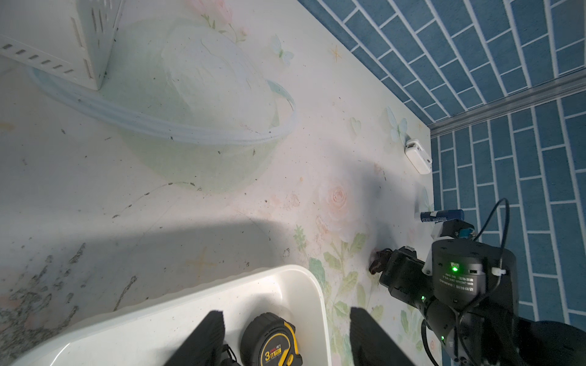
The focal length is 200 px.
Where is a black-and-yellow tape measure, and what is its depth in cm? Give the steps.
Location: (269, 347)
Endpoints: (242, 339), (296, 339)
Apparent size = 296 - 242 = 54 px
Real size ≈ 6.1 cm
Depth = focal length * real size / apparent size = 200 * 6.1 / 54 = 22.6 cm
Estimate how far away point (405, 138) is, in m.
0.57
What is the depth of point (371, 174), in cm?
43.9
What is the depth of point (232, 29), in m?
0.27
